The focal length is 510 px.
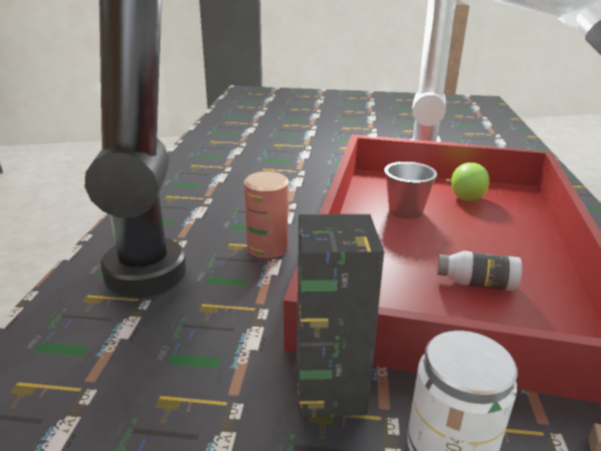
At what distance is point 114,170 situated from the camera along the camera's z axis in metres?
0.614

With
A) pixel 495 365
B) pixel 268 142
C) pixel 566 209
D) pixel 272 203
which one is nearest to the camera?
pixel 495 365

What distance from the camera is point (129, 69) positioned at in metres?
0.573

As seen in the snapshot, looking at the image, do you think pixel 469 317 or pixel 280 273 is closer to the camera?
pixel 469 317

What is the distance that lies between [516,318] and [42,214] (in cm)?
234.9

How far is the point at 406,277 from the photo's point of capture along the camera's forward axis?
0.742 m

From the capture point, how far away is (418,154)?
1062mm

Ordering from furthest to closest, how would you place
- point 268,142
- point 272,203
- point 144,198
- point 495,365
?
point 268,142
point 272,203
point 144,198
point 495,365

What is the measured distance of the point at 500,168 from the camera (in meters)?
1.038

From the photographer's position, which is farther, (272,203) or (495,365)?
(272,203)

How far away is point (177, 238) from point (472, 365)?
1.799 ft

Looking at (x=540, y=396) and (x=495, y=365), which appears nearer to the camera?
(x=495, y=365)

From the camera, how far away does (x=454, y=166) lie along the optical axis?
41.62 inches

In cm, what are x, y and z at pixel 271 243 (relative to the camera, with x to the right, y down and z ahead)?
(-4.3, 2.8, 77.0)

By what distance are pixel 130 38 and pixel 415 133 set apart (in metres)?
0.730

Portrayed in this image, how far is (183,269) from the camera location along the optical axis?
732mm

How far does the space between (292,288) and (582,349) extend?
12.22 inches

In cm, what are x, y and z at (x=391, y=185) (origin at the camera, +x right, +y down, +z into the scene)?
(15.8, -7.0, 88.4)

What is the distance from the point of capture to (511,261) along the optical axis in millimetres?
696

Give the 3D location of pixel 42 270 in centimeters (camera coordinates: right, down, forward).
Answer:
(-102.9, 17.8, 202.4)

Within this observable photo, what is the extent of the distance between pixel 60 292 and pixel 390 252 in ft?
1.602

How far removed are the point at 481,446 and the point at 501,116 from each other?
4.100 feet

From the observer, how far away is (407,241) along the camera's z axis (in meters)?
0.835
